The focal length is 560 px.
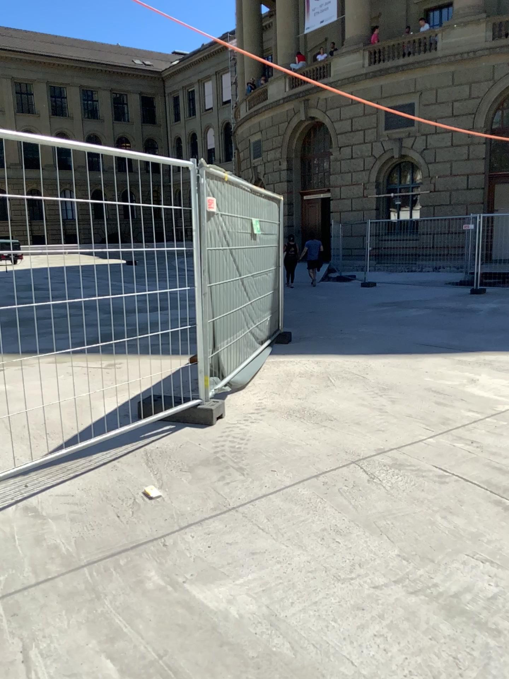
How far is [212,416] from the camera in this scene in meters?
4.49

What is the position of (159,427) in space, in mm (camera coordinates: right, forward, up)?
(-727, 4246, -675)

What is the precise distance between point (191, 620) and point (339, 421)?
2.44m

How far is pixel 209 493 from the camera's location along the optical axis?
3.21m

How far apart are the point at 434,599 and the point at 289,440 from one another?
184 cm

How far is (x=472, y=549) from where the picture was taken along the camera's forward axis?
102 inches

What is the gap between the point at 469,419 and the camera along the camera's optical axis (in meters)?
4.40

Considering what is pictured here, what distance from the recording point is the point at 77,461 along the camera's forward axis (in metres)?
3.69

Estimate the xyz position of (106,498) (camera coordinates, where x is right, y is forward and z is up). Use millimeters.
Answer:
(-837, 3154, -902)

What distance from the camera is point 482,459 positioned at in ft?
12.0

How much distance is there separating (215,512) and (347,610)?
99 centimetres

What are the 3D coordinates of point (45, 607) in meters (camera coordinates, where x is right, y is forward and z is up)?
(-0.84, 2.25, -1.08)

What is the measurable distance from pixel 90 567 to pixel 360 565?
120 centimetres

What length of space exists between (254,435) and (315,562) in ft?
5.40

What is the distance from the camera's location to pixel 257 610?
2211 mm

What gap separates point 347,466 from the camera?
352cm

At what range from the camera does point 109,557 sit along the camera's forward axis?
2.59 metres
